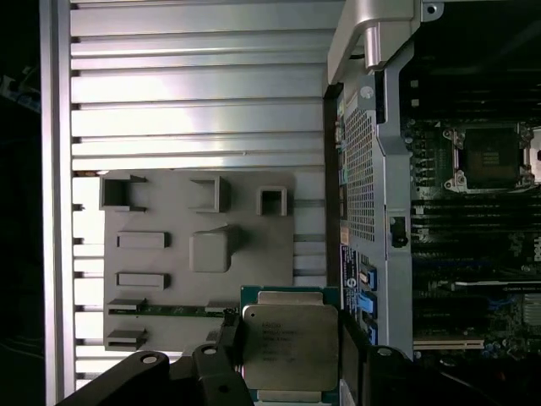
Could you check which is nearer to the camera, the cpu @ (289, 347) or point (304, 37)? cpu @ (289, 347)
From the camera's point of view, is point (470, 285) or point (118, 289) farther away? point (118, 289)
distance from camera to point (37, 138)? Measure in m. A rough figure will do. 1.22
What distance separates the ribbed aluminium table @ (195, 93) from the camera? Measure in m. A rough figure will do. 0.39
